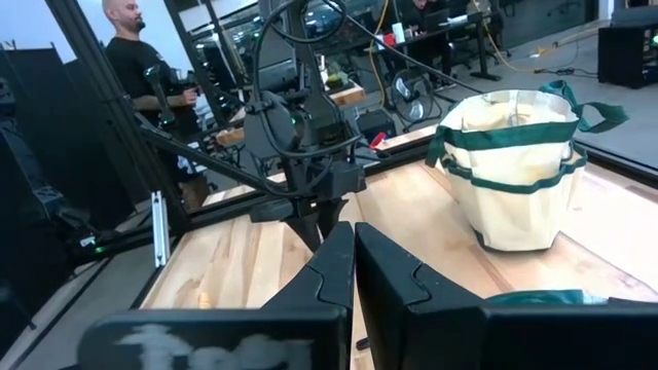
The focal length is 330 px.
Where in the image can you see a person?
(139, 62)

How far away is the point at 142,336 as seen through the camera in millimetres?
33

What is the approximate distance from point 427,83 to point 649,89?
1.744 metres

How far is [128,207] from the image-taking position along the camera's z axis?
3415 mm

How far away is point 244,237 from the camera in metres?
0.618

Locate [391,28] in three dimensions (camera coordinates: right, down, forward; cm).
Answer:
(72.1, -174.6, 376.2)

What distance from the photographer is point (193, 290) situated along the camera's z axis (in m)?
0.512

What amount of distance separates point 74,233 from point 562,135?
88.5 cm

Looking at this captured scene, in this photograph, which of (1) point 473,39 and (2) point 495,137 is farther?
(1) point 473,39

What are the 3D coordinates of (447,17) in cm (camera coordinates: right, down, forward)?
(137.3, -187.9, 378.5)

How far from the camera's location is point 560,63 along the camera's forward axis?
366.2cm

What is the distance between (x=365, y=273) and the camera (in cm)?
8.9

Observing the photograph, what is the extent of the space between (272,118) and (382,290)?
1.093ft

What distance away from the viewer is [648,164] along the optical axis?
1.378 feet

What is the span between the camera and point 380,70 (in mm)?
3787

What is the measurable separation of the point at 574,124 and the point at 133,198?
154.55 inches

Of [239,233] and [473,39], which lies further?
[473,39]

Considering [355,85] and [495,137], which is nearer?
[495,137]
